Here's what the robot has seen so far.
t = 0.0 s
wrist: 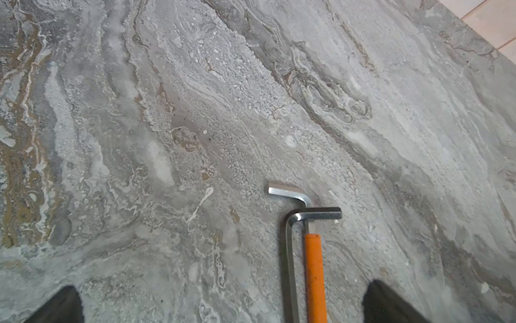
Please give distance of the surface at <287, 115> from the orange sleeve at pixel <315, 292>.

133 mm

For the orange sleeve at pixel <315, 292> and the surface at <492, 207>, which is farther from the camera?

The surface at <492, 207>

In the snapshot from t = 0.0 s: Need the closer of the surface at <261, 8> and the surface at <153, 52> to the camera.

The surface at <153, 52>

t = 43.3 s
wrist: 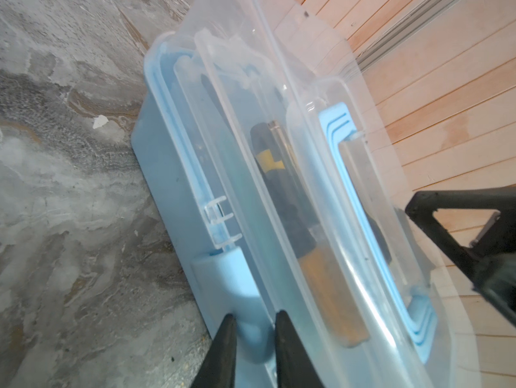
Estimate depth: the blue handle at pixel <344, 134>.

109 mm

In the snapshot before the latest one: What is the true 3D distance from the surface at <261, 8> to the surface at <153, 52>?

134 mm

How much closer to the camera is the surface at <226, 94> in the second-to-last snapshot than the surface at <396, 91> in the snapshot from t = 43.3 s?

402 mm

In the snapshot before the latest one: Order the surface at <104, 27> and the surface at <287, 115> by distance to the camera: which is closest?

The surface at <104, 27>

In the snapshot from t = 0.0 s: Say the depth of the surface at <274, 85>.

270 mm

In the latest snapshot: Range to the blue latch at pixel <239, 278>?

97 mm

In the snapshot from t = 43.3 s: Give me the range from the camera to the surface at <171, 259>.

160 mm

